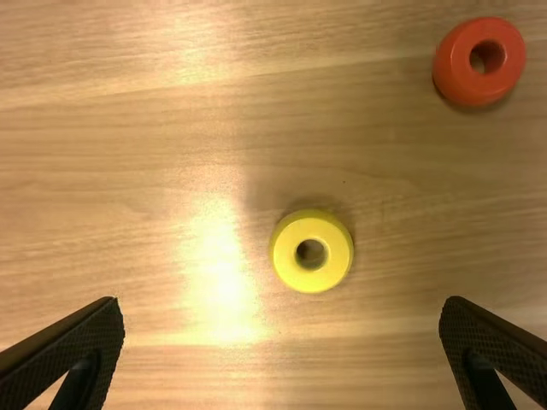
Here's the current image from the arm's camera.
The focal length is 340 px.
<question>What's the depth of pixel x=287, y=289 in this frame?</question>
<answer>Approximately 0.211 m.</answer>
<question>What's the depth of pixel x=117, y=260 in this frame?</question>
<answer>Approximately 0.215 m.</answer>
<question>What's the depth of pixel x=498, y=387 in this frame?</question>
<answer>Approximately 0.062 m.</answer>
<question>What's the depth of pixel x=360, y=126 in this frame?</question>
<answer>Approximately 0.195 m.</answer>
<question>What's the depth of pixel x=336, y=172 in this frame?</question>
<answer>Approximately 0.199 m.</answer>
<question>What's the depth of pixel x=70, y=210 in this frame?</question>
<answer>Approximately 0.212 m.</answer>
